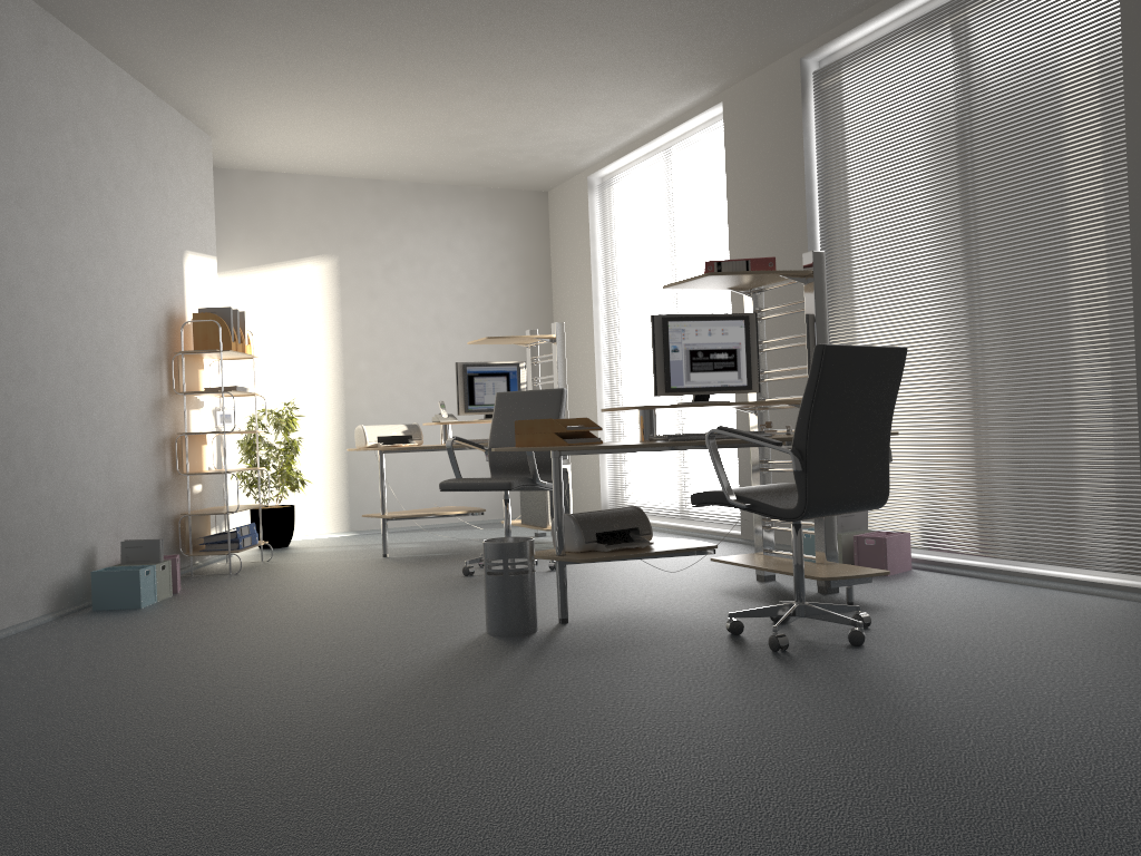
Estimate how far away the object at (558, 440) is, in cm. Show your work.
Opposite edges: (516, 443), (600, 438)
Real size ≈ 36.4 cm
Size in the image = sqrt((600 - 516)^2 + (443 - 438)^2) = 84 px
Focal length ≈ 990 px
Distance = focal length * real size / size in the image = 990 * 36.4 / 84 = 429.0 cm
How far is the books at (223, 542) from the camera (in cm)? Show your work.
Opposite edges: (202, 542), (256, 541)
Real size ≈ 35.1 cm
Size in the image = sqrt((256 - 202)^2 + (542 - 541)^2) = 54 px
Distance = focal length * real size / size in the image = 990 * 35.1 / 54 = 643.5 cm
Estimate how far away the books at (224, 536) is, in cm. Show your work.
Opposite edges: (202, 543), (256, 527)
Real size ≈ 36.4 cm
Size in the image = sqrt((256 - 202)^2 + (543 - 527)^2) = 56 px
Distance = focal length * real size / size in the image = 990 * 36.4 / 56 = 643.5 cm
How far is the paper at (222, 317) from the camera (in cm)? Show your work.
Opposite edges: (198, 309), (237, 339)
Real size ≈ 31.4 cm
Size in the image = sqrt((237 - 198)^2 + (339 - 309)^2) = 49 px
Distance = focal length * real size / size in the image = 990 * 31.4 / 49 = 634.4 cm
